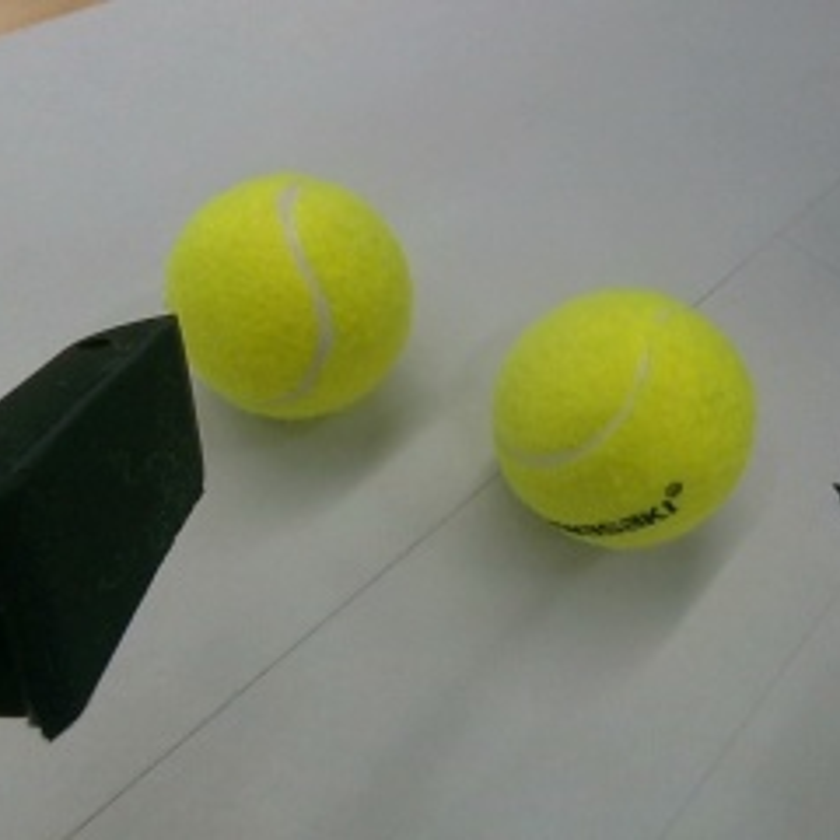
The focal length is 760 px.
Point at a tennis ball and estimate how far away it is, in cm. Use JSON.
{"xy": [621, 386], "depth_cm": 17.0}
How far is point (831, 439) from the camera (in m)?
0.245
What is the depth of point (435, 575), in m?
0.203
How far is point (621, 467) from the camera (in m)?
0.171
